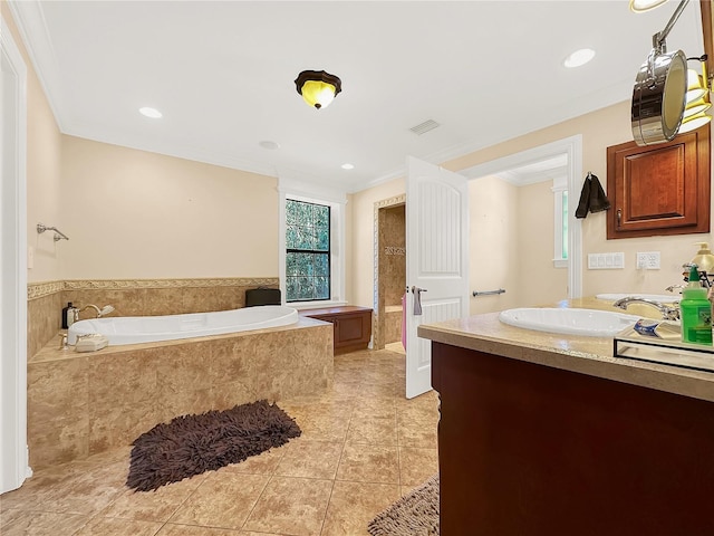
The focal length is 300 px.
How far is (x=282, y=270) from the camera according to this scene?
3.84 meters

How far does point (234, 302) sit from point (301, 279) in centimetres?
101

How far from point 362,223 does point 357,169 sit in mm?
890

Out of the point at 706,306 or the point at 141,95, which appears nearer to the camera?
the point at 706,306

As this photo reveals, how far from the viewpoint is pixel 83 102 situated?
2291 millimetres

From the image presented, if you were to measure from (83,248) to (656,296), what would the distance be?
14.2ft

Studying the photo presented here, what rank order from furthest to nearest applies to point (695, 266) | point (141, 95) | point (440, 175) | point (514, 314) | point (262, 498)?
point (440, 175), point (141, 95), point (262, 498), point (514, 314), point (695, 266)

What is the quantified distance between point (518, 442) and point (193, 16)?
7.43 ft

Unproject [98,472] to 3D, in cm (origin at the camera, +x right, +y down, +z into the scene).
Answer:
(-137, 109, 159)

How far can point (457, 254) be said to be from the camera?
2990 mm

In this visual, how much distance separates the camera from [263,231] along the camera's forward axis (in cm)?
371

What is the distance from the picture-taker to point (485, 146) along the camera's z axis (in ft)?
9.46

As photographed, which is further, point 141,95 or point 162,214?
point 162,214

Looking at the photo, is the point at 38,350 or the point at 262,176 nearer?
the point at 38,350

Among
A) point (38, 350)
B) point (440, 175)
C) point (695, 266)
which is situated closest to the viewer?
point (695, 266)

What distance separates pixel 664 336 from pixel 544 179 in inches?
168

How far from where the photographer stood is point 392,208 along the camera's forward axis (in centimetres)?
412

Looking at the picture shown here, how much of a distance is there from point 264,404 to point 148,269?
1857 millimetres

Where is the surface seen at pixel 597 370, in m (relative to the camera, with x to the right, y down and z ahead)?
(0.48, 0.20, 0.60)

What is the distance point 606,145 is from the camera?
83.9 inches

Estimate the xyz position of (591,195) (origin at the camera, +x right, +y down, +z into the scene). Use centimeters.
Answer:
(169, -52, 216)

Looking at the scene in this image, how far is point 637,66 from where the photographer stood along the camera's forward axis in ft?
6.18

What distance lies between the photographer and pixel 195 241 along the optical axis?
3.25 meters
